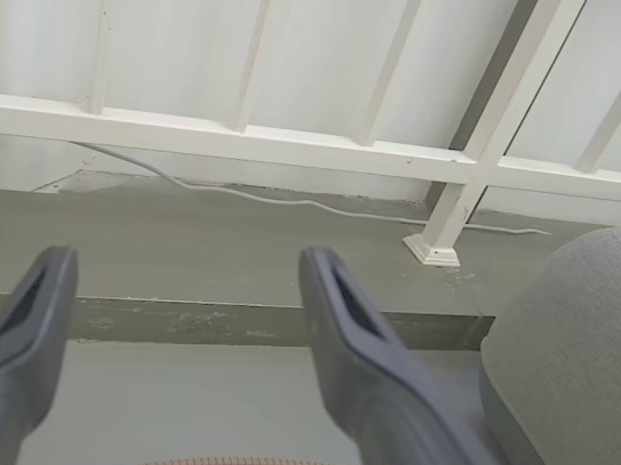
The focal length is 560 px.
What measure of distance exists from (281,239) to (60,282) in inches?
32.10

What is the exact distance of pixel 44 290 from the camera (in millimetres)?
82

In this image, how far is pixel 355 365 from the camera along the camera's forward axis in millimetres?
82

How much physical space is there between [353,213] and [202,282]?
384mm

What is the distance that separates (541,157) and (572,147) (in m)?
0.051

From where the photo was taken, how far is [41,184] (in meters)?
0.865

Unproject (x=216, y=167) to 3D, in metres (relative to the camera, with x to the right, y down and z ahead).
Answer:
(-0.167, -0.118, 1.004)

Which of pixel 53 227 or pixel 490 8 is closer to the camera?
pixel 53 227

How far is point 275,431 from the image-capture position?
66.5cm

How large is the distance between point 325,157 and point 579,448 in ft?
1.424

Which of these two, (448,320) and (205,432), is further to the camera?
(448,320)

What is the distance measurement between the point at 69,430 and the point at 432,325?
529mm

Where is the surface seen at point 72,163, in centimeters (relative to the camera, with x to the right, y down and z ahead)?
(-40.5, -12.1, 91.0)

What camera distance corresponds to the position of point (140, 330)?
2.271 ft

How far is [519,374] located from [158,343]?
0.418 meters

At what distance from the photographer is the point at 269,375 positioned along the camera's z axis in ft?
2.422

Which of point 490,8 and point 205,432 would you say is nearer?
point 205,432

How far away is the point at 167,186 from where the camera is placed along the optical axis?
0.937m

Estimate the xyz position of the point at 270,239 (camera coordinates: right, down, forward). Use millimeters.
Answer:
(-63, 10, 891)

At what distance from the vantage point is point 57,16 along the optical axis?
0.745 metres

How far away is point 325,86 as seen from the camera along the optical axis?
104.2 centimetres
